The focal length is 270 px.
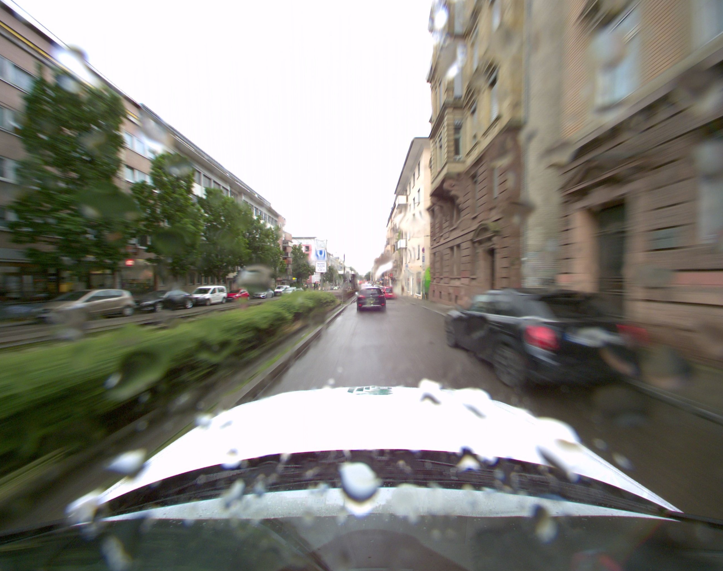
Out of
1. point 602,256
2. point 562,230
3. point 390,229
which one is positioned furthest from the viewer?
point 390,229

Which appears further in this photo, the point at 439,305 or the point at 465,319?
the point at 439,305

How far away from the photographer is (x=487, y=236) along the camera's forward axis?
1185cm

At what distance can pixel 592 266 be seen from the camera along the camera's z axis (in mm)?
6992

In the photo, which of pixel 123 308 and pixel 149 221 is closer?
pixel 123 308

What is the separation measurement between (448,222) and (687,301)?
1473 centimetres

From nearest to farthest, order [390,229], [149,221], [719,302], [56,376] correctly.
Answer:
[56,376] < [719,302] < [149,221] < [390,229]

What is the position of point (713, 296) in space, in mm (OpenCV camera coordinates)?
(5624, 182, 4233)

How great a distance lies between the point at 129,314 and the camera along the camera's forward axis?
15.9m

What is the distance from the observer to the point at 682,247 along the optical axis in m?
4.80

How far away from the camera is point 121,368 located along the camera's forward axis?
254 cm

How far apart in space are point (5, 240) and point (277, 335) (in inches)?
812

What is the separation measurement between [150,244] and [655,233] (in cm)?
3051

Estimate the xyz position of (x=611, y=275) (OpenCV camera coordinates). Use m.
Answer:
(6.07, -0.23, 6.49)

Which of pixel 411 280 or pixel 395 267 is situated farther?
pixel 395 267

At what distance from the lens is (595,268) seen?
693cm

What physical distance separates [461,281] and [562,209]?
8.60m

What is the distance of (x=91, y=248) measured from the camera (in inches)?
607

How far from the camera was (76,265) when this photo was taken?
15.9 metres

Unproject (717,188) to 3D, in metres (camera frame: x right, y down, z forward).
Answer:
(6.57, -1.77, 4.88)

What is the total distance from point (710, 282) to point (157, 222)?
30806 millimetres

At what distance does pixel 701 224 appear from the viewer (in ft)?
15.6

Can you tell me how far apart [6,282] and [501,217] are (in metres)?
31.3
